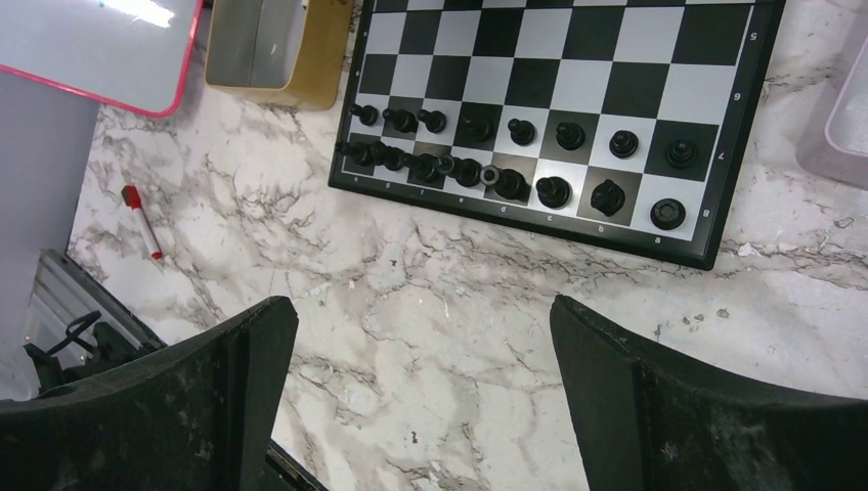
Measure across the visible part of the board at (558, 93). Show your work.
Actual size ~ 28.0 cm
Edges: (356, 49), (748, 136)
Size in pixels = sqrt((748 - 356)**2 + (136 - 49)**2) = 402 px
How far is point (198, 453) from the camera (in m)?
0.089
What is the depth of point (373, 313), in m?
0.366
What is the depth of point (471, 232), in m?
0.326
